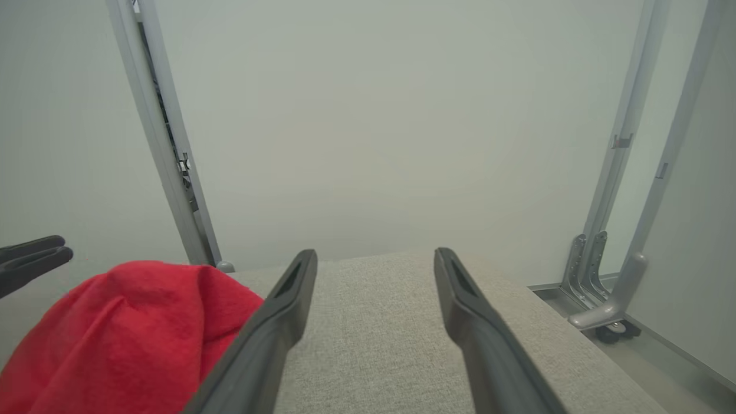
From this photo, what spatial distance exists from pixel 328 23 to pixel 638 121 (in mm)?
740

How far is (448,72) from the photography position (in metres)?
0.627

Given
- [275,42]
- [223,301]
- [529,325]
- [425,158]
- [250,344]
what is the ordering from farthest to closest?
[425,158], [275,42], [529,325], [223,301], [250,344]

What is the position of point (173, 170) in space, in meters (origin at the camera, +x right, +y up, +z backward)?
(-0.408, 0.077, -0.613)

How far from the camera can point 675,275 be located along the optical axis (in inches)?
22.83

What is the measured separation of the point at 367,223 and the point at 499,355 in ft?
2.134

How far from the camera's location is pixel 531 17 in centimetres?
61.0

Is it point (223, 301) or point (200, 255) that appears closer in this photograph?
point (223, 301)

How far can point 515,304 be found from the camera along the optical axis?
331 mm

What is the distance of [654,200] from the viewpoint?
615 millimetres

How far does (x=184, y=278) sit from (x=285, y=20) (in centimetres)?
54.0

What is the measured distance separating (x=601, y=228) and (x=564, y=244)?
100mm

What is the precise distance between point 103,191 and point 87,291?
0.560m

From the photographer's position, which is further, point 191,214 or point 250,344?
point 191,214

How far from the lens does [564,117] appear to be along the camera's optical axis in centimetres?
68.8

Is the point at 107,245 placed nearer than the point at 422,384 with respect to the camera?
No

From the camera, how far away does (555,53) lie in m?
0.638

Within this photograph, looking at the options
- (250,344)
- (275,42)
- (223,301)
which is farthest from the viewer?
(275,42)

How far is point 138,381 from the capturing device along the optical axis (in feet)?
0.548

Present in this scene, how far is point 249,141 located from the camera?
62.0 centimetres

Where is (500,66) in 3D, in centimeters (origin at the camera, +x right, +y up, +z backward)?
(28.1, 29.8, -63.5)

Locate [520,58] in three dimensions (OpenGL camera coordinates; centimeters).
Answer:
(32.5, 31.6, -63.4)

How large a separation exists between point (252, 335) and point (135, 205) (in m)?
0.718
